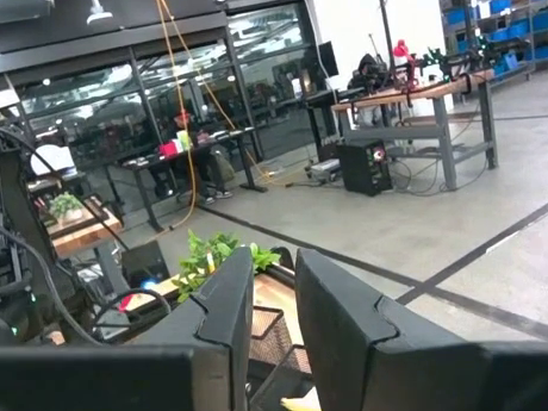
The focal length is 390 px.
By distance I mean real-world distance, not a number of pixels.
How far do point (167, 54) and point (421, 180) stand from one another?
3.347 m

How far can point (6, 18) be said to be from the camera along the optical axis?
3620 millimetres

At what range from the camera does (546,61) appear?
6263mm

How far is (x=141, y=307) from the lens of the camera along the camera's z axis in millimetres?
746

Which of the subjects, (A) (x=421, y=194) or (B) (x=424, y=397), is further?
(A) (x=421, y=194)

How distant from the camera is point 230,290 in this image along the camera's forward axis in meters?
0.077

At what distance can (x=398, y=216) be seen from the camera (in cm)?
305.8

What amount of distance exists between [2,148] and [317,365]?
0.566m

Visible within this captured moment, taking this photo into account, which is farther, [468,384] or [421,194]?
[421,194]

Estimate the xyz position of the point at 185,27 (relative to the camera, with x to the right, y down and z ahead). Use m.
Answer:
(-1.127, -2.247, 4.792)

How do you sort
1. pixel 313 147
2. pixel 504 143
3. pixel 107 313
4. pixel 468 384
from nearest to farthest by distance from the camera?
pixel 468 384 → pixel 107 313 → pixel 504 143 → pixel 313 147

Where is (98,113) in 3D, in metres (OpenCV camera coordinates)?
(-2.138, -1.115, 4.539)

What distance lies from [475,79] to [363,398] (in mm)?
3628

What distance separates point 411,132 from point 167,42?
3.161 meters

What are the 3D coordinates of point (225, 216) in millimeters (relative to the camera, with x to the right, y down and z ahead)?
(-521, 113, 4119)

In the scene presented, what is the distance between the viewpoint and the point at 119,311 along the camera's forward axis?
0.729 m

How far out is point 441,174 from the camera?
141.40 inches

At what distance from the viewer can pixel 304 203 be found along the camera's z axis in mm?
3886

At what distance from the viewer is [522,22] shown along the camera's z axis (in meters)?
6.087

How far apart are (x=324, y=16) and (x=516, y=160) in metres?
2.755

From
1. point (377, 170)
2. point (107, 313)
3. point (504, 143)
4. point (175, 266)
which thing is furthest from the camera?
point (504, 143)

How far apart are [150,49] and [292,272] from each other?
469.8 cm

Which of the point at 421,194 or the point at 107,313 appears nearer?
the point at 107,313
